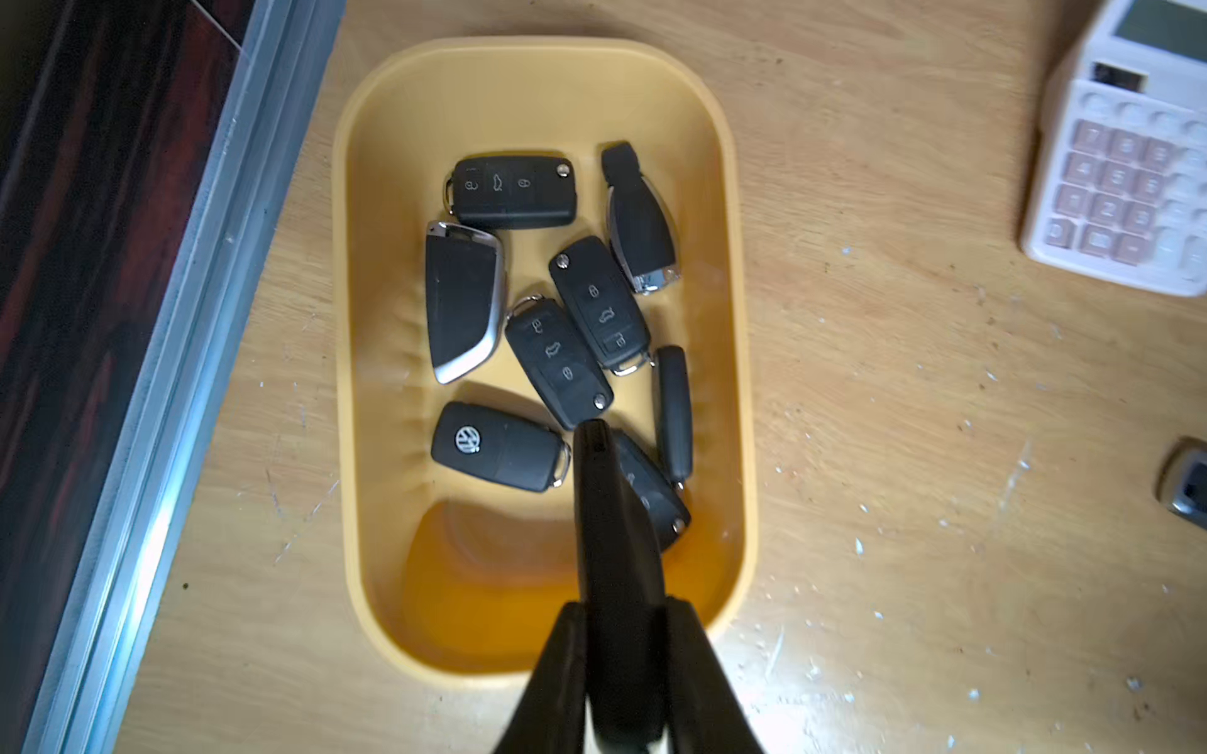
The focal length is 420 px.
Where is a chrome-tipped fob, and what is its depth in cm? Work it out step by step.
Position in the image: (467, 278)
Edge pixels: (465, 226), (465, 374)
Apparent size = 374 - 226 = 148 px
Real size: about 7.2 cm
Depth = focal length * real size / apparent size = 420 * 7.2 / 148 = 20.4 cm
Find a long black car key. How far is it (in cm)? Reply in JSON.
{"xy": [488, 443], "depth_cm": 21.7}
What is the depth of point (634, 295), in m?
0.241
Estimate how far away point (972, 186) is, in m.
0.261
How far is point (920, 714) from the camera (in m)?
0.251
